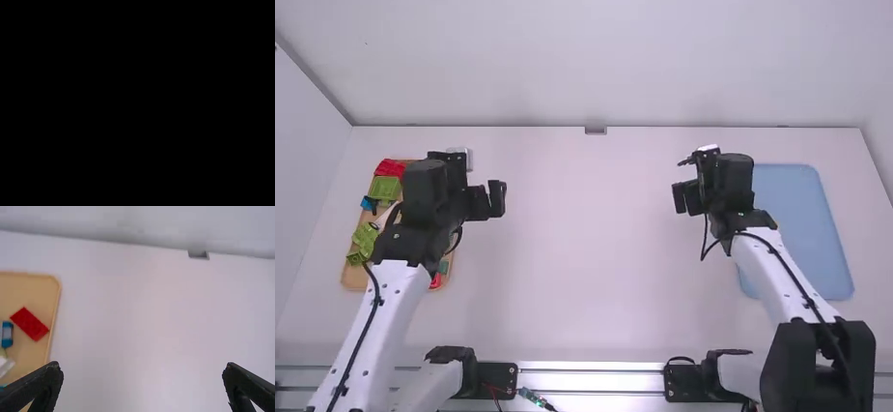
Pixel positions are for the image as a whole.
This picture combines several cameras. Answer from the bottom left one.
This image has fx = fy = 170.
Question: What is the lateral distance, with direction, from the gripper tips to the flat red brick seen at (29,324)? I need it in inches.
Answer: Left: 8.1 inches

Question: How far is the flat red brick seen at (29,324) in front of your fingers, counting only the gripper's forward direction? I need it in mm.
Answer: Approx. 194 millimeters

